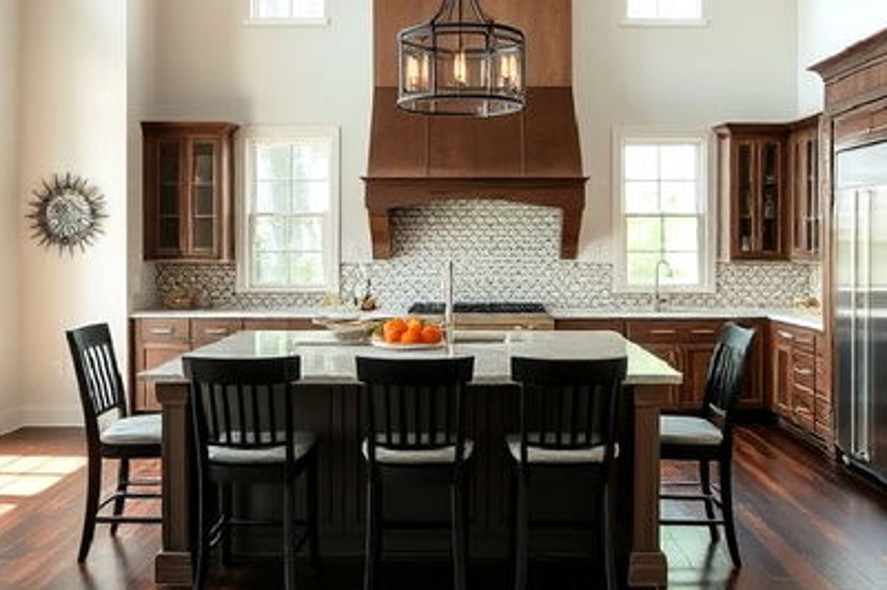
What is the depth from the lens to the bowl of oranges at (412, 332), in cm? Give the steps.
Opposite edges: (371, 334), (444, 335)
Real span parallel to the image plane ≈ 31.6 cm
Apparent span = √((444 - 371)² + (335 - 334)²) = 73 px
Focal length ≈ 1070 px
Distance from the camera = focal length · real span / apparent span = 1070 · 31.6 / 73 = 463.2 cm
